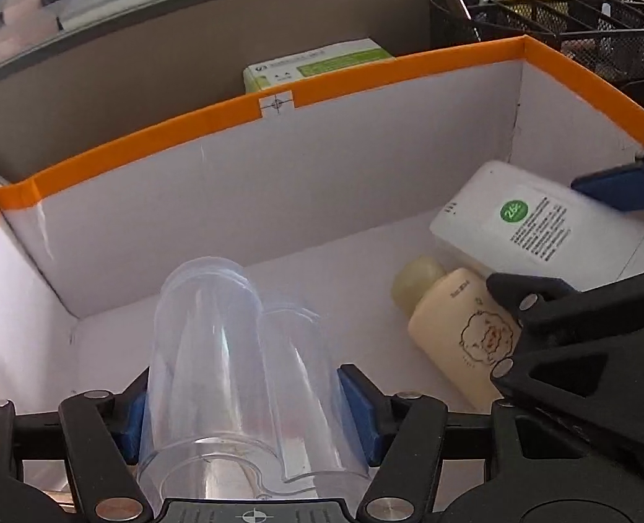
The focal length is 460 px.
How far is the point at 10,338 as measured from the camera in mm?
163

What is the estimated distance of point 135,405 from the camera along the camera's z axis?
0.101m

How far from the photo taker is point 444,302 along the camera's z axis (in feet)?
0.597

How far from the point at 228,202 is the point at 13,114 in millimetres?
176

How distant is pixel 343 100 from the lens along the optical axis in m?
0.202

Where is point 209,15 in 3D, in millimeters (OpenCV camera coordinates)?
(-67, -156, 257)

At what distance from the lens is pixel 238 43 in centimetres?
27.6

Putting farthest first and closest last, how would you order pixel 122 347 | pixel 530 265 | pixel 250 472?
pixel 122 347
pixel 530 265
pixel 250 472

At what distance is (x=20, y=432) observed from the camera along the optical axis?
77mm

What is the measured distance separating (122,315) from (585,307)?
22.8 centimetres

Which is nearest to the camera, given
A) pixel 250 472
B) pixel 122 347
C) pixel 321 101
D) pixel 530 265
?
pixel 250 472

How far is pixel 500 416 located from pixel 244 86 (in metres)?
0.274

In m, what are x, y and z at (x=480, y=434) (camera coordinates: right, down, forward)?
(0.034, 0.036, 0.089)

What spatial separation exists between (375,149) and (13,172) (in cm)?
25.3

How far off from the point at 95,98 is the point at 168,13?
0.075 metres

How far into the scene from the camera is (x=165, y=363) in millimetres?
113

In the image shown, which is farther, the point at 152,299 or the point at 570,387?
the point at 152,299

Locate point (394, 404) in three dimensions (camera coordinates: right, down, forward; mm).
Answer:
(18, 34, 106)

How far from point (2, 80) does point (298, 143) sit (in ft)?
0.670

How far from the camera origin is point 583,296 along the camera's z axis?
111 millimetres

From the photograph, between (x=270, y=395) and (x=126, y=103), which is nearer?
(x=270, y=395)

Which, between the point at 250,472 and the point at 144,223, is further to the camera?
the point at 144,223

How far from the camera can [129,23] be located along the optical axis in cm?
24.2
